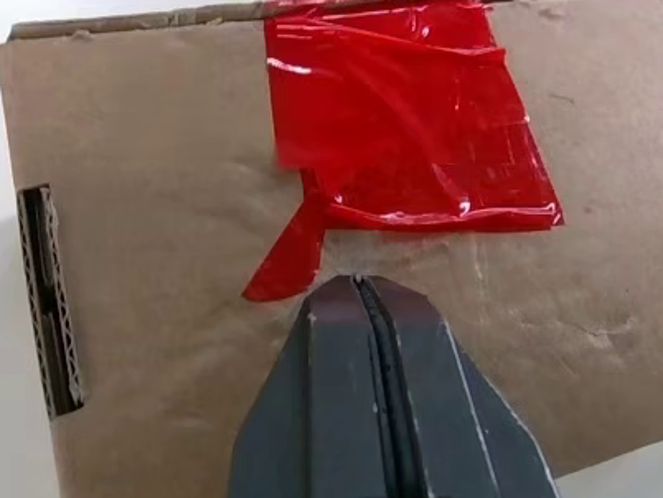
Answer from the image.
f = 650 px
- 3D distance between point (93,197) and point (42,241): 0.011 m
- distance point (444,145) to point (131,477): 0.080 m
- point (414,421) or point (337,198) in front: point (414,421)
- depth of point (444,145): 0.124 m
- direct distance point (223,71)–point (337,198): 0.032 m
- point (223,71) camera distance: 0.120 m
